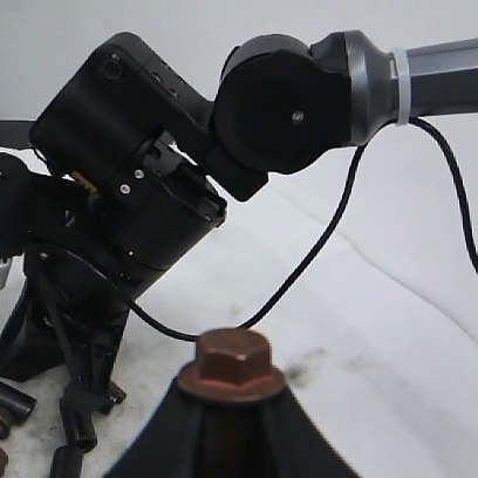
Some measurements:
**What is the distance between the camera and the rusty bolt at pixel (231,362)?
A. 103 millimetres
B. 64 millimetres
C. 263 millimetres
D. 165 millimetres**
A

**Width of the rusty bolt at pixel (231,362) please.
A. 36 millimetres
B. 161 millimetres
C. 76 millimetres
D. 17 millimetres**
D

